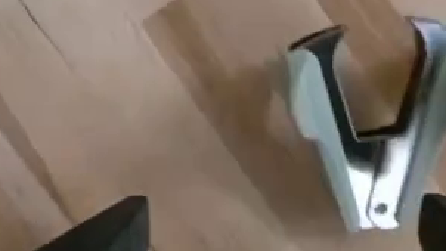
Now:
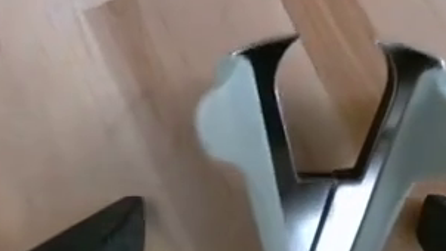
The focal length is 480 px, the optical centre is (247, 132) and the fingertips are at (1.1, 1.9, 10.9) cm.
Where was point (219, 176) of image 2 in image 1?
[280, 145]
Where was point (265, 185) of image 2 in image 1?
[335, 150]
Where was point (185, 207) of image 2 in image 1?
[255, 174]
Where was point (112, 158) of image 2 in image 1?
[188, 144]
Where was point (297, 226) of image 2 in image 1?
[358, 176]
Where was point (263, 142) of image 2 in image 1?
[331, 117]
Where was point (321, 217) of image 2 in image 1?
[376, 166]
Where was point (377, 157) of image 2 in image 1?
[416, 114]
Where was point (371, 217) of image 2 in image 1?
[417, 160]
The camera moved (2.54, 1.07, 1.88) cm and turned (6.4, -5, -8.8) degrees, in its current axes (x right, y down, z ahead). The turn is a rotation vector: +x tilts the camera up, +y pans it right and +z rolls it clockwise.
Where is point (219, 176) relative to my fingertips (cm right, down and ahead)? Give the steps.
Same point in image 1: (280, 145)
Lens distortion: small
Corrected for the turn = (280, 145) rotated by (-6.4, 5, 8.8) degrees = (316, 208)
Parallax in x = 316 - 219 = 97 px
Pixels from centre = 316 - 247 = 69 px
Depth = (focal length * move right - pixels from centre * move ahead) / parallax = (480 * 2.54 - 69 * 1.88) / 97 = (1219.2 - 129.72) / 97 = 1089.48 / 97 = 11.2 cm
Right of the camera = (x - centre x) * depth / focal length = (219 - 247) * 11.2 / 480 = -0.7 cm
Down from the camera = (y - centre y) * depth / focal length = (176 - 132) * 11.2 / 480 = 1.0 cm
From the fingertips = (right, down, depth) - fingertips = (-0.7, 1.0, 11.2) - (1.1, 1.9, 10.9) = (-1.8, -0.9, 0.3) cm
Between the fingers? maybe
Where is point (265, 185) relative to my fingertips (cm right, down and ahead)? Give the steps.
Same point in image 1: (335, 150)
Lens distortion: small
Corrected for the turn = (335, 150) rotated by (-6.4, 5, 8.8) degrees = (372, 222)
Parallax in x = 372 - 265 = 107 px
Pixels from centre = 372 - 247 = 125 px
Depth = (focal length * move right - pixels from centre * move ahead) / parallax = (480 * 2.54 - 125 * 1.88) / 107 = (1219.2 - 235) / 107 = 984.2 / 107 = 9.2 cm
Right of the camera = (x - centre x) * depth / focal length = (265 - 247) * 9.2 / 480 = 0.3 cm
Down from the camera = (y - centre y) * depth / focal length = (185 - 132) * 9.2 / 480 = 1.0 cm
From the fingertips = (right, down, depth) - fingertips = (0.3, 1.0, 9.2) - (1.1, 1.9, 10.9) = (-0.8, -0.9, -1.7) cm
Between the fingers? maybe
